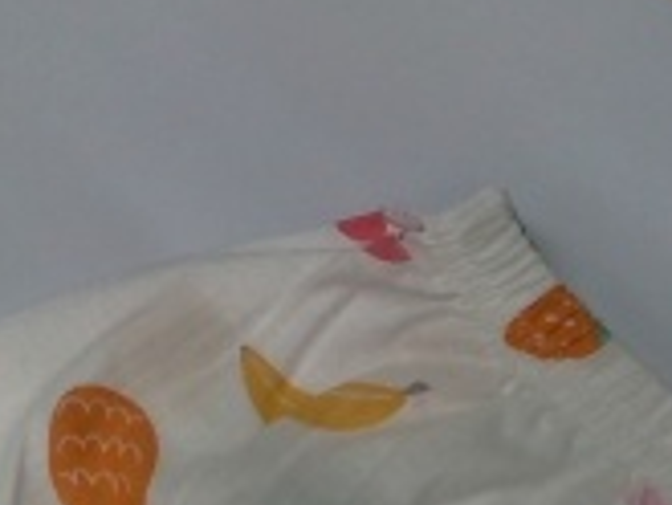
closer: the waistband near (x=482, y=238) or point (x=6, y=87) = The waistband near (x=482, y=238).
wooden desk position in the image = Wooden desk not found.
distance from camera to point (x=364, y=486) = 182 millimetres.
